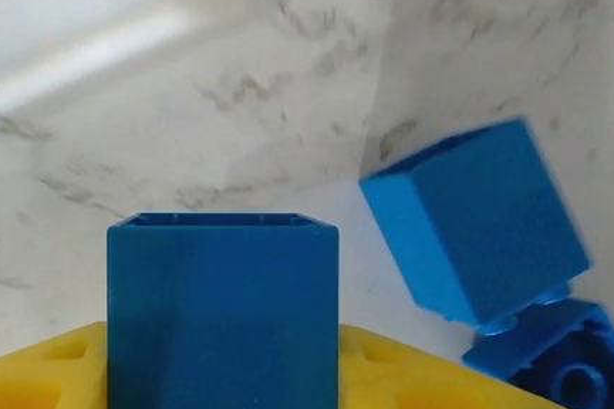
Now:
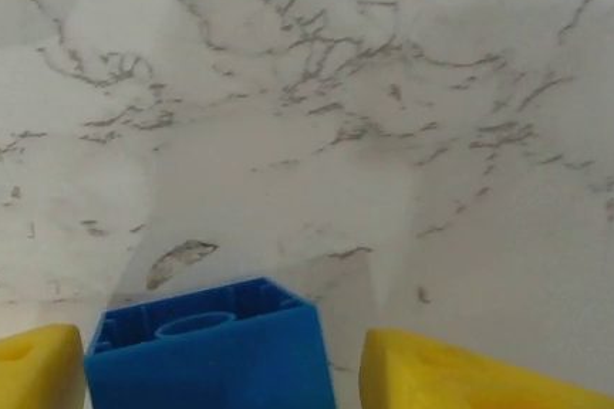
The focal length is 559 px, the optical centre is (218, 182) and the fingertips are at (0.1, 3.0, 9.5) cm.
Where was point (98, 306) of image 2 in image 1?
[353, 177]
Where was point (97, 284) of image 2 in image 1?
[347, 164]
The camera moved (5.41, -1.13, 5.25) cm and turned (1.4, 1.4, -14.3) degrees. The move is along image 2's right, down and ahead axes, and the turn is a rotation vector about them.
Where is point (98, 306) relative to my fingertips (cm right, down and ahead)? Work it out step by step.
Match in image 1: (353, 177)
Lens distortion: small
Without the rotation = (353, 177) rotated by (-1.4, -1.4, 14.3) degrees = (334, 222)
Shift in x = 334 - 98 = 236 px
Pixels from centre = 334 - 218 = 116 px
Depth = (focal length · move right - pixels from centre · move ahead) / shift = (559 · 5.41 - 116 · 5.25) / 236 = (3024.19 - 609) / 236 = 2415.19 / 236 = 10.2 cm
Right of the camera = (x - centre x) · depth / focal length = (98 - 218) · 10.2 / 559 = -2.2 cm
Down from the camera = (y - centre y) · depth / focal length = (306 - 182) · 10.2 / 559 = 2.3 cm
From the fingertips = (right, down, depth) - fingertips = (-2.2, 2.3, 10.2) - (0.1, 3.0, 9.5) = (-2.3, -0.7, 0.7) cm
Would closing now pinch that exact spot? maybe
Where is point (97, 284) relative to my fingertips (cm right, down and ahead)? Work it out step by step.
Match in image 1: (347, 164)
Lens distortion: small
Without the rotation = (347, 164) rotated by (-1.4, -1.4, 14.3) degrees = (332, 208)
Shift in x = 332 - 97 = 235 px
Pixels from centre = 332 - 218 = 114 px
Depth = (focal length · move right - pixels from centre · move ahead) / shift = (559 · 5.41 - 114 · 5.25) / 235 = (3024.19 - 598.5) / 235 = 2425.69 / 235 = 10.3 cm
Right of the camera = (x - centre x) · depth / focal length = (97 - 218) · 10.3 / 559 = -2.2 cm
Down from the camera = (y - centre y) · depth / focal length = (284 - 182) · 10.3 / 559 = 1.9 cm
From the fingertips = (right, down, depth) - fingertips = (-2.2, 1.9, 10.3) - (0.1, 3.0, 9.5) = (-2.3, -1.1, 0.8) cm
Would closing now pinch that exact spot? maybe
